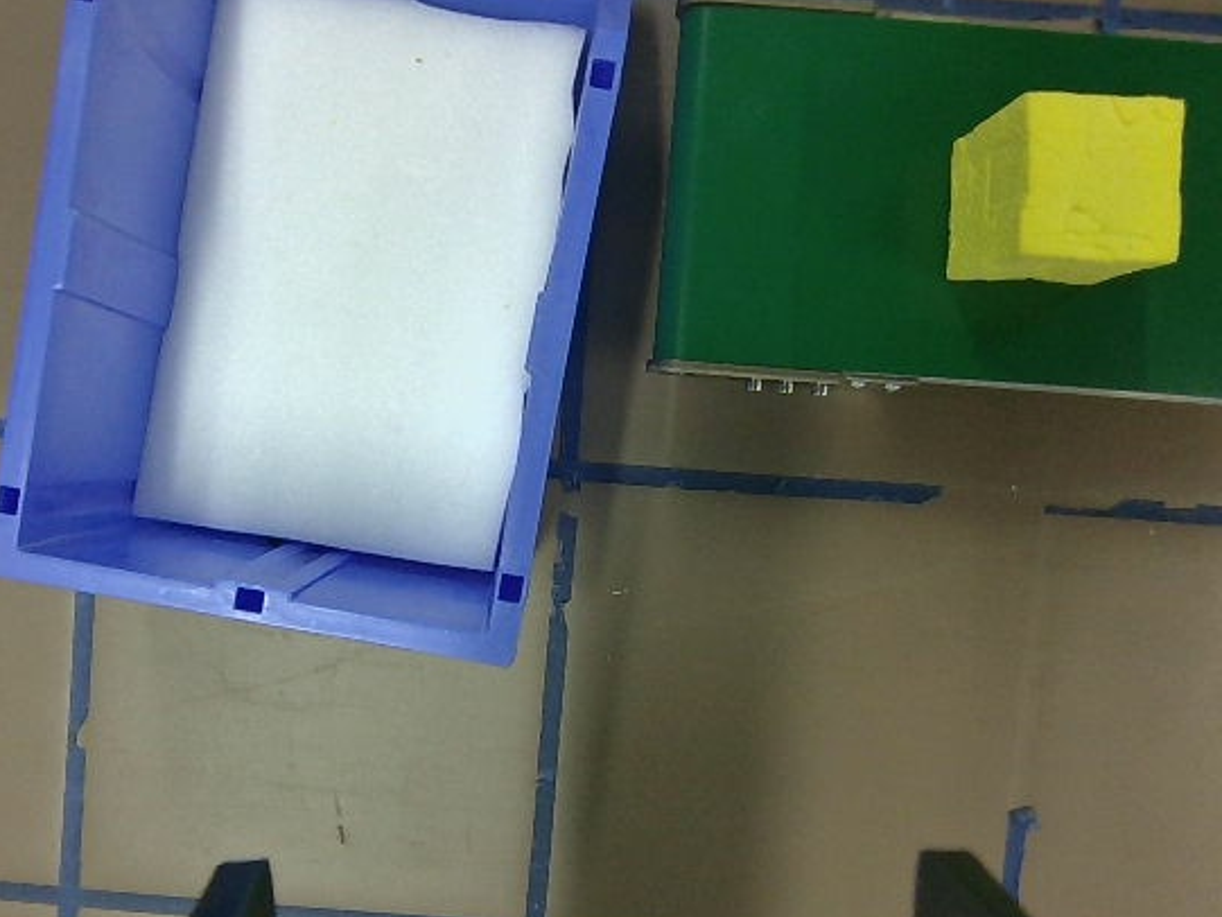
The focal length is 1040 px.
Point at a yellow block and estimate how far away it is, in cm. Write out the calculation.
Position in the image: (1069, 181)
Edges: (1062, 281), (1070, 93)
Size in the image = sqrt((1070 - 1062)^2 + (281 - 93)^2) = 188 px
Real size ≈ 6.8 cm
Distance from the camera = focal length * real size / size in the image = 1040 * 6.8 / 188 = 37.6 cm
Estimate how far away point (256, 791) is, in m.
0.535
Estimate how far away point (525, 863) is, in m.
0.532
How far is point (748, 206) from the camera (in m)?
0.442
